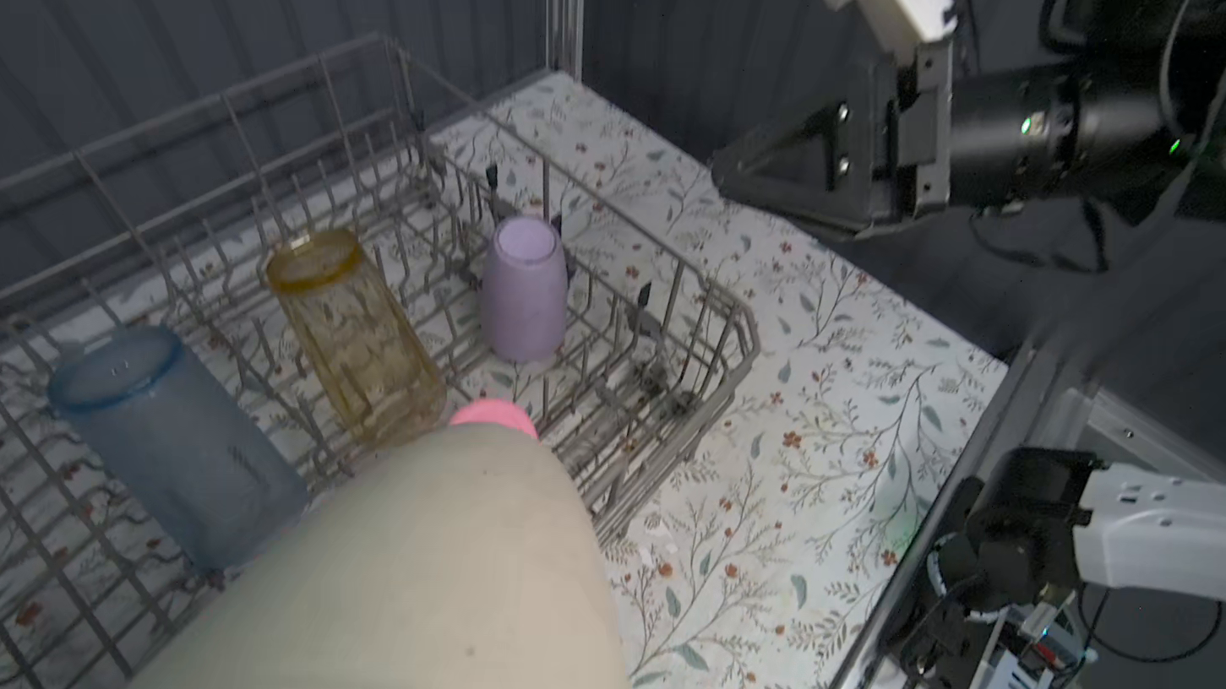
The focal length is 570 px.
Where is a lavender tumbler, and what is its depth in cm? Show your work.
Location: (522, 290)
Edge pixels: (524, 216), (524, 361)
Size in pixels = 361 − 216 = 145 px
Physical size ≈ 11.8 cm
Distance from the camera = focal length × physical size ÷ size in pixels = 570 × 11.8 ÷ 145 = 46.4 cm
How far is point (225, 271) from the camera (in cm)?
57.2
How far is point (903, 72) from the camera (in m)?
0.256
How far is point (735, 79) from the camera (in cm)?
71.0
